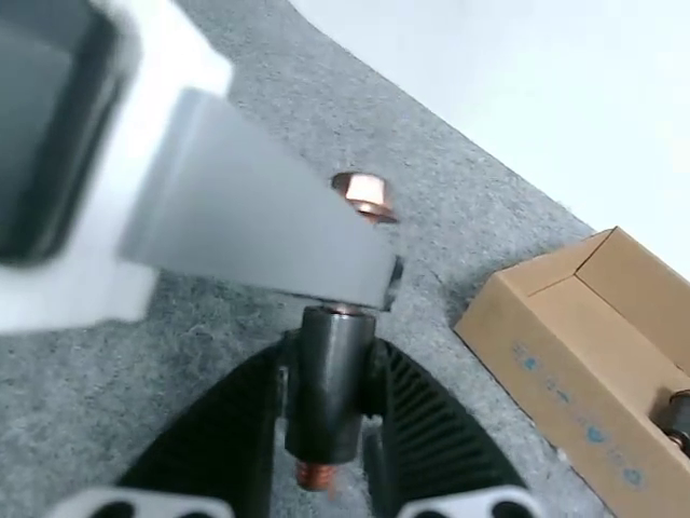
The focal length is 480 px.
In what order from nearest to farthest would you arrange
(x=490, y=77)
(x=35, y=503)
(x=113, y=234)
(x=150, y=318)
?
(x=113, y=234) < (x=35, y=503) < (x=150, y=318) < (x=490, y=77)

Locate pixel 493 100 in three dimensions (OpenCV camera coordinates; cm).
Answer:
(13.6, -15.9, 48.8)

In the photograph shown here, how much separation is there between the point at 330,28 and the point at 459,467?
0.614 meters

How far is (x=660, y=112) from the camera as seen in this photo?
391 mm

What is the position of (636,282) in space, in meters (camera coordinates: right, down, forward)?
(0.197, 0.016, 0.345)

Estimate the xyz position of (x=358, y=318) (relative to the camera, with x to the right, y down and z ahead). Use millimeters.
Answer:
(0, 15, 119)

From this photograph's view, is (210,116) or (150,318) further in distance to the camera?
(150,318)

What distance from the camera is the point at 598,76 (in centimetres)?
41.5

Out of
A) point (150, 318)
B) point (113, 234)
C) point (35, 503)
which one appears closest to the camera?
point (113, 234)

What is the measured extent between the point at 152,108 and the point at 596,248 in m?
0.362

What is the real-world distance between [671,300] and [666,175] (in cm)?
12.8

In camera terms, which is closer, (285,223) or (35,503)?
(285,223)

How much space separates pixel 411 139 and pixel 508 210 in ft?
0.391

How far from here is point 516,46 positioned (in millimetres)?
455

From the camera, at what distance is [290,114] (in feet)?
1.422

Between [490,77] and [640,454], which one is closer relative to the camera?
[640,454]

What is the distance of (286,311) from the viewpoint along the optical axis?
0.866 feet

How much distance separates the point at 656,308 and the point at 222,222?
0.351m

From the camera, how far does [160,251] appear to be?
0.066 m

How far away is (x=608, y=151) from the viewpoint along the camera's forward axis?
0.428 metres

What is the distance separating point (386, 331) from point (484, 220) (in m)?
0.175

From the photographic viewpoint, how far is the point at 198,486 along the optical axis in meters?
0.077

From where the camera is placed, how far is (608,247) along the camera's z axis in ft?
1.165
